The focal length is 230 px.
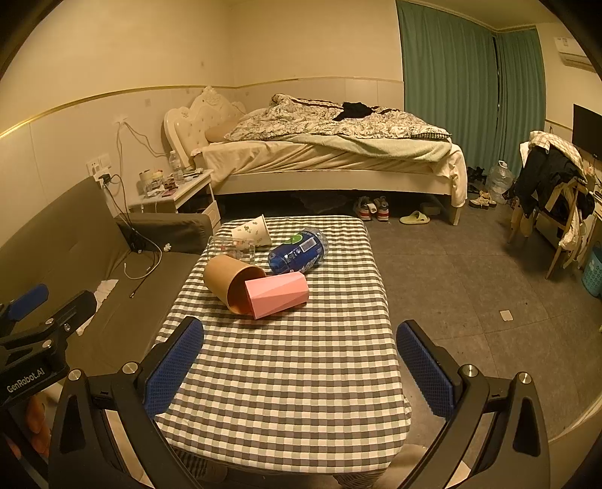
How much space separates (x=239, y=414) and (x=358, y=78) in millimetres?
3080

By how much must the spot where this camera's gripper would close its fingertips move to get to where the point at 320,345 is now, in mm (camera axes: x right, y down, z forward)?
(27, 101, 193)

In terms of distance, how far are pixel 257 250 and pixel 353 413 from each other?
392 mm

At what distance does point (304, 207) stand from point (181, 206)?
0.95m

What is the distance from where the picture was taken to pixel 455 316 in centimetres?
87.3

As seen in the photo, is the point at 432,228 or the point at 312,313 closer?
the point at 312,313

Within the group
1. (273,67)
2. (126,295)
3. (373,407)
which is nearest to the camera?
(373,407)

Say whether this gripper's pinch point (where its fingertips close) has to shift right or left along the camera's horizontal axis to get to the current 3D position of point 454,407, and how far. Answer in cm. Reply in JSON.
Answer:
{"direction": "right", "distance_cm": 5.1}

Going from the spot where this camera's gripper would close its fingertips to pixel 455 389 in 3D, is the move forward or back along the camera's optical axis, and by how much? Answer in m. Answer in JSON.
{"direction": "back", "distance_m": 0.073}

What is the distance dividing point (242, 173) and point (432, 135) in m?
1.30

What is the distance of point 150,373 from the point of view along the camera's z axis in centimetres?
6.2

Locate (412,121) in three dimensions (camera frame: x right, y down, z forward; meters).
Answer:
(0.938, -1.093, 1.546)

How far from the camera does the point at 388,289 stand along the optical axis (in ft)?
3.51

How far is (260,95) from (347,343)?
2994mm

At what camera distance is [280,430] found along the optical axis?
22.1 centimetres

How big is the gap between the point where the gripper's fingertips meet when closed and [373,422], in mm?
214

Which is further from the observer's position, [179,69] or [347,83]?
[347,83]

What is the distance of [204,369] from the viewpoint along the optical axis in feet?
0.95

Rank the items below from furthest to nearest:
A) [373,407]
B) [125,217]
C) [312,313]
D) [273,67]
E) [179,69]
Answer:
1. [273,67]
2. [179,69]
3. [125,217]
4. [312,313]
5. [373,407]

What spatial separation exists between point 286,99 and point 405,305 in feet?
5.79

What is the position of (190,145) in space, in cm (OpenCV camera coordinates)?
(-82.2, -80.1, 146.7)

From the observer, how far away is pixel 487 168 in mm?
2354

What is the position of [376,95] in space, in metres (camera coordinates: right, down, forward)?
(0.922, -1.908, 2.240)

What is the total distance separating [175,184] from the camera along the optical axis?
3.831 ft

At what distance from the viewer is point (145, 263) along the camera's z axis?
0.85m

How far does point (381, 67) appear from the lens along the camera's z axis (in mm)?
2009

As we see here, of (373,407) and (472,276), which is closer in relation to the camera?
(373,407)
